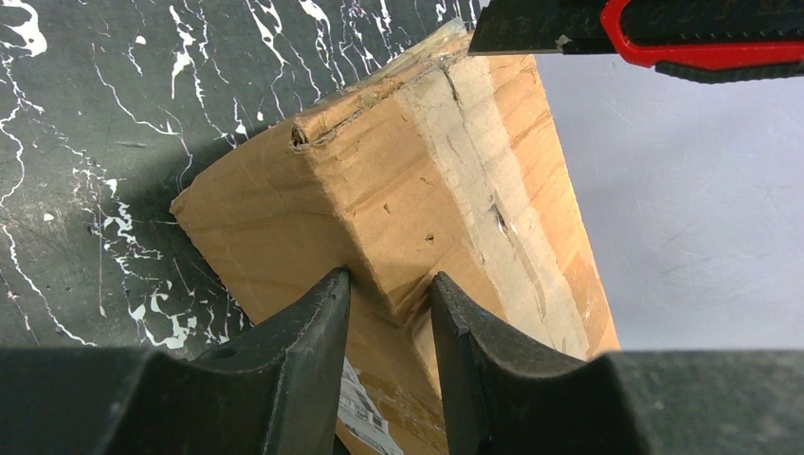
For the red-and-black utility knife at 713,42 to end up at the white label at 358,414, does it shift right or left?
left

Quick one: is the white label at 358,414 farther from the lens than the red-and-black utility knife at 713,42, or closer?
farther

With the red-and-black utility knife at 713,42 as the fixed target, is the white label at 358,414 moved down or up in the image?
up

